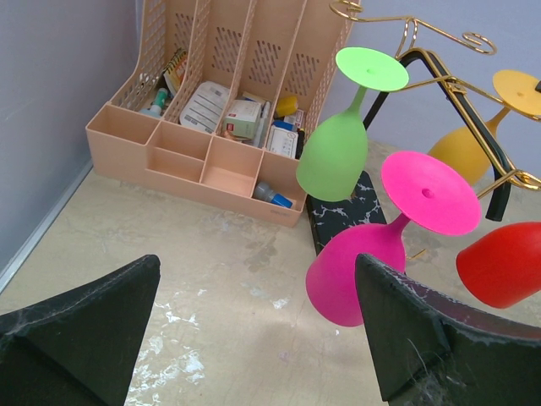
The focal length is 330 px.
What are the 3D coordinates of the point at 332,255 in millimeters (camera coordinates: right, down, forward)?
(53, 45, 302)

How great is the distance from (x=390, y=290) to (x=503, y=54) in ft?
2.347

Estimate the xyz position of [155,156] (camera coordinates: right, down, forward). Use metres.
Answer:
(-0.180, -0.075, 0.492)

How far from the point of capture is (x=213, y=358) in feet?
1.271

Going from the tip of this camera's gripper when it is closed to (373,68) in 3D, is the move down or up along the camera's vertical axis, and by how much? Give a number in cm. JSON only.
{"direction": "up", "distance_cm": 16.2}

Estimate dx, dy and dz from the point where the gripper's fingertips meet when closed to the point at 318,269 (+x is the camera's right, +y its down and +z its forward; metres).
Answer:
(0.051, 0.038, 0.177)

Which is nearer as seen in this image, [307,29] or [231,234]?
[231,234]

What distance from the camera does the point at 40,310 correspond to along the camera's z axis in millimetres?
82

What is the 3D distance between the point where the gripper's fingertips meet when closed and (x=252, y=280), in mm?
327

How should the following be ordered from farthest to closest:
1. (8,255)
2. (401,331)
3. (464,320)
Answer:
(8,255)
(401,331)
(464,320)

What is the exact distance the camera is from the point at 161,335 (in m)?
0.388

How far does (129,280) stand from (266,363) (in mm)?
332

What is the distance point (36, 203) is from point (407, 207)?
47.8 cm

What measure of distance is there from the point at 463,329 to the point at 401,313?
2.9cm

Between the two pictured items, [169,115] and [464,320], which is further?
[169,115]

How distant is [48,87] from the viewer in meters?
0.426

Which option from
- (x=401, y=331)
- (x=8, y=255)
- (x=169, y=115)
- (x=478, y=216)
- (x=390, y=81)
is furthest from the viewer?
(x=169, y=115)

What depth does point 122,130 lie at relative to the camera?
1.641 ft

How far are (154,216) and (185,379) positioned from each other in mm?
230

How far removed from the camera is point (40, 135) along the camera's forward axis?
1.427 feet

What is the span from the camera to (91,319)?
0.299 ft

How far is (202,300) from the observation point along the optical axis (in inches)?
16.82

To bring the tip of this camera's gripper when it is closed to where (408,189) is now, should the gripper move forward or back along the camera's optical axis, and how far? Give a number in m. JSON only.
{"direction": "forward", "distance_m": 0.082}

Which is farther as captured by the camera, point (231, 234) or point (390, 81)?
point (231, 234)

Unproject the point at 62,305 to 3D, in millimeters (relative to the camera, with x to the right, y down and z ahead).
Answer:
(-56, 26, 86)

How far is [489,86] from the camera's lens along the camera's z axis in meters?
0.660
